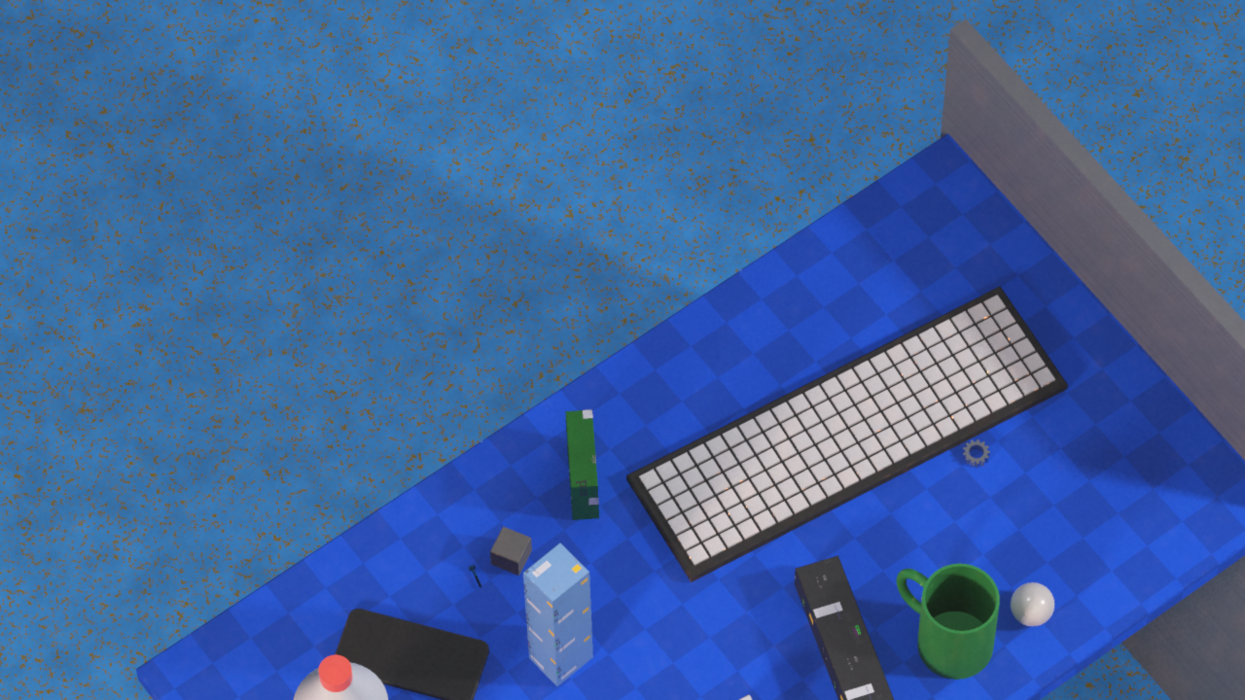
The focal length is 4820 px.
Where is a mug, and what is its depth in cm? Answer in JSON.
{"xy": [954, 618], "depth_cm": 471.2}
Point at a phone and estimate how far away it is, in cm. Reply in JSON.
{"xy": [414, 655], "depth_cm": 469.6}
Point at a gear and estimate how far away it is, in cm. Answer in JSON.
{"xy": [976, 460], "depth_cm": 478.7}
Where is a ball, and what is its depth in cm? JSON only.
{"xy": [1032, 604], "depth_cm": 467.8}
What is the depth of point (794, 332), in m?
4.869
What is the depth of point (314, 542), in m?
5.468
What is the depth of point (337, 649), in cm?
470.0
